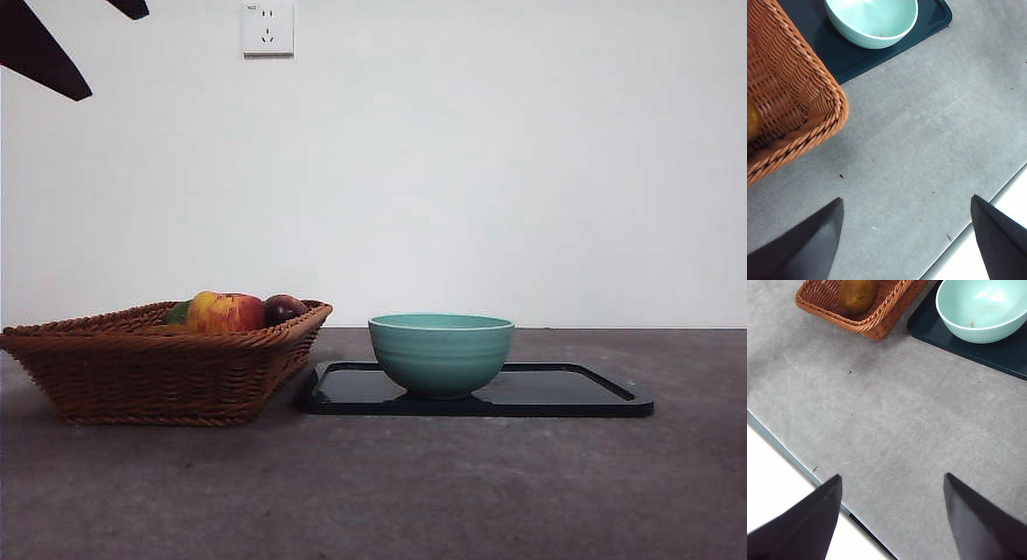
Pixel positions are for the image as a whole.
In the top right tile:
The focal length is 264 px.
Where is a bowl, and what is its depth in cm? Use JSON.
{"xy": [872, 21], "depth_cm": 38.4}
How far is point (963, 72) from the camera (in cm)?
42.6
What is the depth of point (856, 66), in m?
0.357
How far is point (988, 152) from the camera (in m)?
0.402
